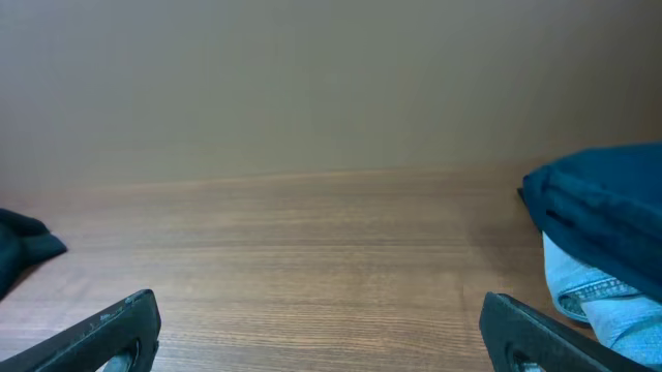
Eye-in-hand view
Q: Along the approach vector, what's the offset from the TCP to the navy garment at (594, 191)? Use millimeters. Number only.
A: 185
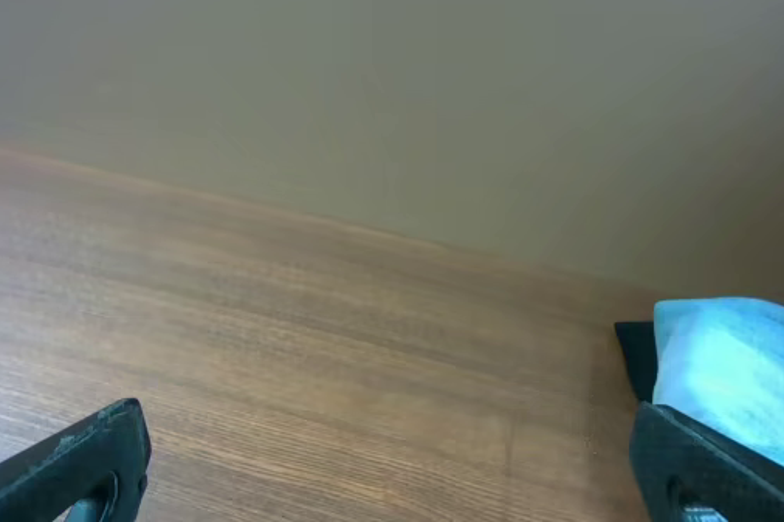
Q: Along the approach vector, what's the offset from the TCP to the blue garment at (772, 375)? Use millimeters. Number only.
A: 199
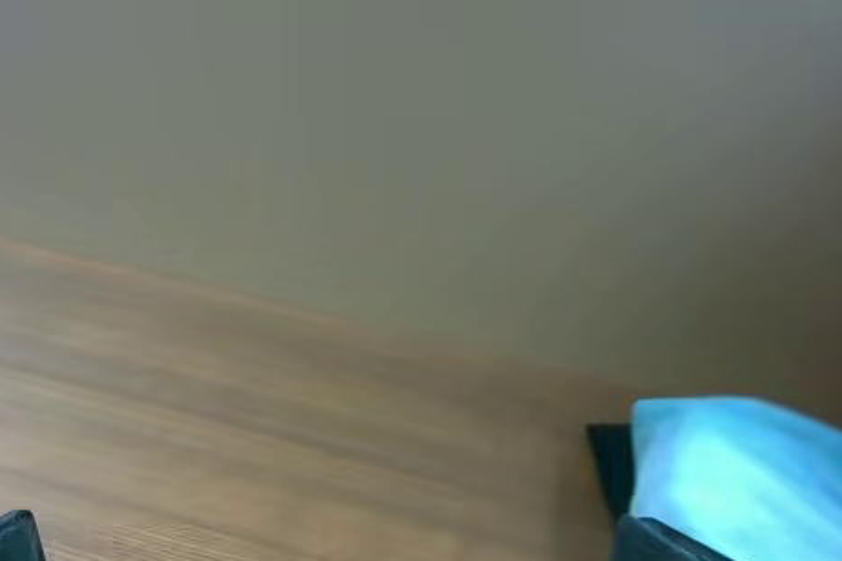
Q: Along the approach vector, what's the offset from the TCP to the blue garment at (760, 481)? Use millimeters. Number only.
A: 204
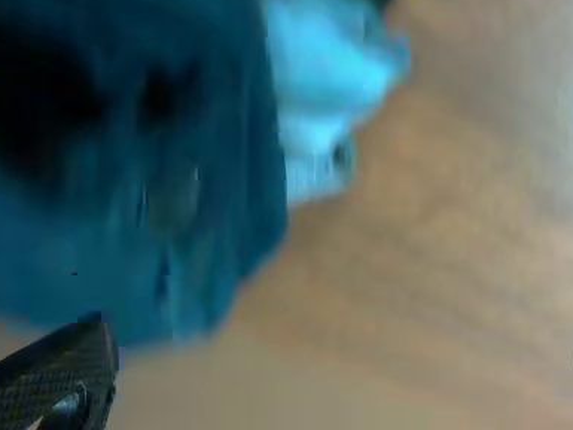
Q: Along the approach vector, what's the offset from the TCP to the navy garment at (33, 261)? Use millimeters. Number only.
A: 73
